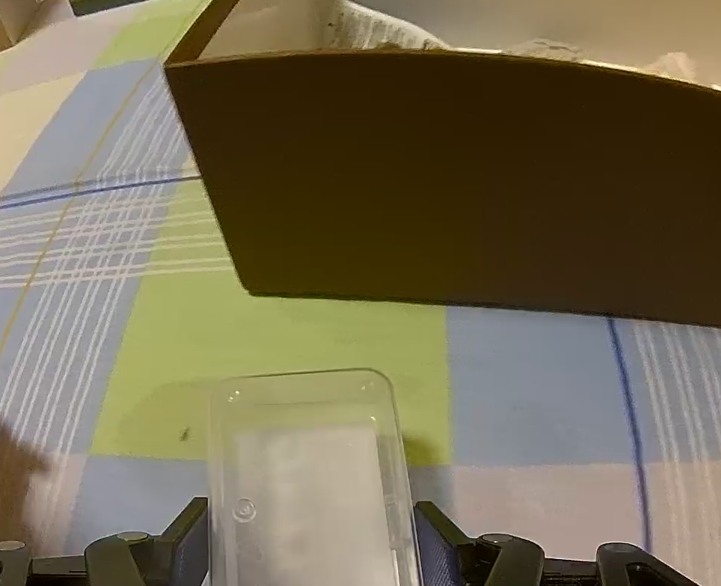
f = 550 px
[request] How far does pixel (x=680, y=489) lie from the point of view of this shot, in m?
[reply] 0.179 m
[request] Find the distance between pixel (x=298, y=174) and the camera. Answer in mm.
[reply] 193 mm
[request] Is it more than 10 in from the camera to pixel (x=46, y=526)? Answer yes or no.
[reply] no
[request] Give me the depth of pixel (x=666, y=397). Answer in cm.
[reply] 20.5 cm
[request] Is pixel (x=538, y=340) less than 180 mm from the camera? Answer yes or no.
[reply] no
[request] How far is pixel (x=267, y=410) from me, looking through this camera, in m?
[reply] 0.159 m
